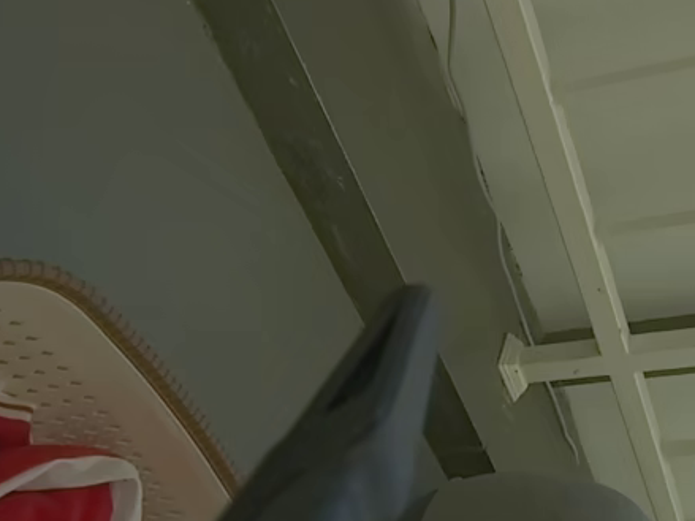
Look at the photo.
Prompt: How far does the camera sit from the point at 75,203? Use cm.
Response: The camera is 61.9 cm from the point at 75,203.

Prompt: the depth at the point at 369,41? Use cm.
Response: 87.2 cm, roughly.

Prompt: How far is the point at 369,41 from the point at 444,211? Use cm.
Response: approx 22.7 cm

Prompt: Camera distance of the point at 336,467? Use cm.
Response: Somewhere near 8.5 cm.

Prompt: Give the depth of the point at 467,403 relative to the camera. Use cm.
Response: Around 95.0 cm.

Prompt: What distance is the point at 687,43 from the camera at? Use cm.
Response: It's roughly 94.7 cm from the lens.

Prompt: Is distance camera to the point at 444,211 smaller than 70 cm? Answer yes or no.
Response: No

Prompt: From this vantage point, how far off is the point at 456,423? Use cm.
Response: Maybe 95.9 cm.

